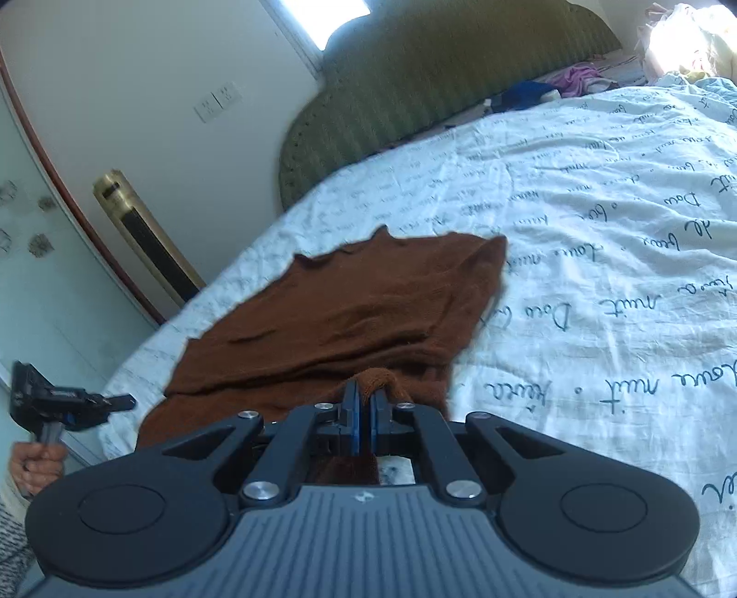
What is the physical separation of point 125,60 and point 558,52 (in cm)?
196.4

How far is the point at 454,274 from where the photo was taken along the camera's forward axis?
30.1 cm

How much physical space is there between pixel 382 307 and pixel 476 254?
3.82 inches

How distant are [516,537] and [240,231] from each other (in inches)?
54.79

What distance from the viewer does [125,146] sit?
1.020 meters

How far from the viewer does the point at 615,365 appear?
0.155 metres

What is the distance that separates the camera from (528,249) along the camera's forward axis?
0.280m

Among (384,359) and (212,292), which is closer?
(384,359)

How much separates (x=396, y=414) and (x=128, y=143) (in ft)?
4.878

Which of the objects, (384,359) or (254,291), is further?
(254,291)

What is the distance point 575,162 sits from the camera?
0.352 metres

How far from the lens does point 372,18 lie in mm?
985

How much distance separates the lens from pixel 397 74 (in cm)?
110.6

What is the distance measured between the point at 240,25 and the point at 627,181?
4.585ft

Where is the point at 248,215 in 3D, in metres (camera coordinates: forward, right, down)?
(1.271, -0.450, -0.363)

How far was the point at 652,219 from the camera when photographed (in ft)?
0.664

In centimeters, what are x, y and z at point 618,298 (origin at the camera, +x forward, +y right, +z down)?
(18.4, 17.0, -0.7)

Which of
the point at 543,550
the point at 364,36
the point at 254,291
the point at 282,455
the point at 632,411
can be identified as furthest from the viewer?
the point at 364,36

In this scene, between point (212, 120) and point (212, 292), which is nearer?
point (212, 292)

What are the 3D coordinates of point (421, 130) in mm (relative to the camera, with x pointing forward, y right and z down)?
(1225, 230, -705)

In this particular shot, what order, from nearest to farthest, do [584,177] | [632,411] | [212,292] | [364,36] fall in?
[632,411]
[584,177]
[212,292]
[364,36]

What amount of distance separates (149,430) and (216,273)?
108.1 cm

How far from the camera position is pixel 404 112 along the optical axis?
46.48 inches
